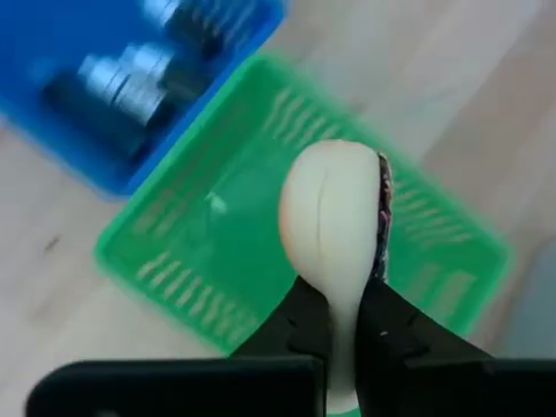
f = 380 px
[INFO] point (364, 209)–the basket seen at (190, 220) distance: 5 in
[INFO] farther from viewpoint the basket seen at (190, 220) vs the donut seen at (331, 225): the basket
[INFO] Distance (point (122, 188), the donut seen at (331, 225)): 4 in
